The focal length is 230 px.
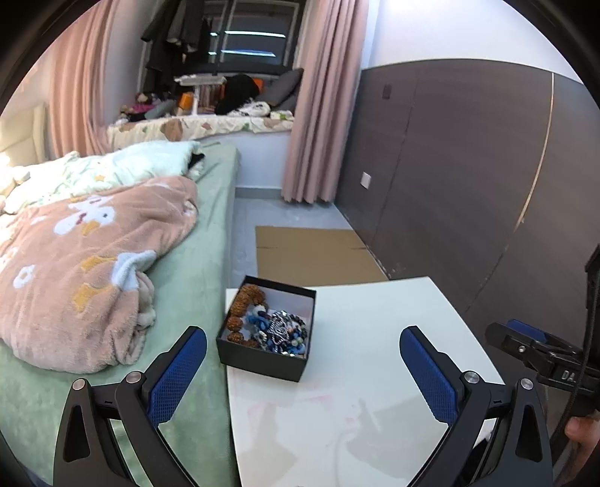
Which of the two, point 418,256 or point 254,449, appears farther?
point 418,256

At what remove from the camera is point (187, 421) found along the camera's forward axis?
190 mm

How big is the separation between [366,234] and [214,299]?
1.229 meters

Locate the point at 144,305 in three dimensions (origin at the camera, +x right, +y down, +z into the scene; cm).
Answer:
(-23.6, 6.7, 28.3)

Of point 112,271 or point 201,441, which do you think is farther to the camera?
point 112,271

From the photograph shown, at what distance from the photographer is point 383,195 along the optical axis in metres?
1.224

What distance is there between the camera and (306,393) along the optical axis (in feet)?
0.826

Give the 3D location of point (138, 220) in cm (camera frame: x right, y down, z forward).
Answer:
(-33.5, -8.2, 38.2)

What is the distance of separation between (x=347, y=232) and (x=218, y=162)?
37.59 inches

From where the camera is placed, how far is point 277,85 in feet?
5.013

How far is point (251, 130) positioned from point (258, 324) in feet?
5.187

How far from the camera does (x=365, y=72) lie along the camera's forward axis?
3.992ft

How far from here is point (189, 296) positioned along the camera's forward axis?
0.344 m

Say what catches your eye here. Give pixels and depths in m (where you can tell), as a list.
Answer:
- dark wall panel (469, 169): 0.645 m
- brown bead bracelet (245, 300)
- pink blanket (82, 270)
- white table (374, 356): 0.309 m
- small black box (263, 361): 0.242 m
- green sheet (195, 270): 0.399 m

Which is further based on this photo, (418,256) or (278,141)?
(278,141)

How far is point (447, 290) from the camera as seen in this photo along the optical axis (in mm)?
788

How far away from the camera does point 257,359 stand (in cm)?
24.0

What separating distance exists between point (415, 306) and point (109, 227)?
613mm
